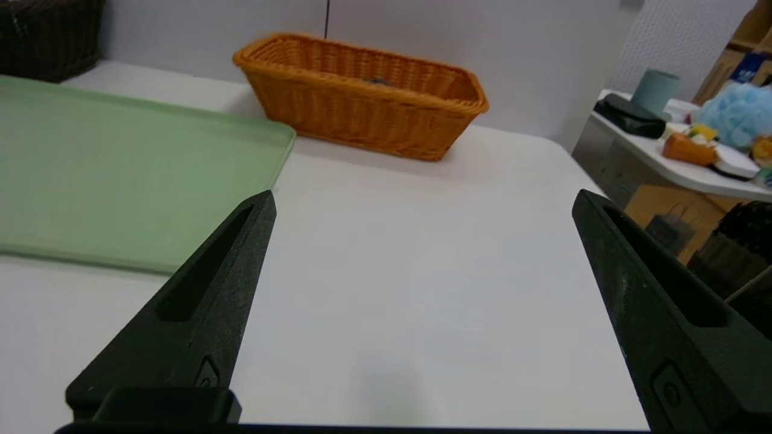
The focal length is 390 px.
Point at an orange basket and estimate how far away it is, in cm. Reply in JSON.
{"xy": [362, 114], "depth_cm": 43.8}
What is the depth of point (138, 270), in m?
0.259
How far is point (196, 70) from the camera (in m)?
0.592
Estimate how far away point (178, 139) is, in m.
0.408
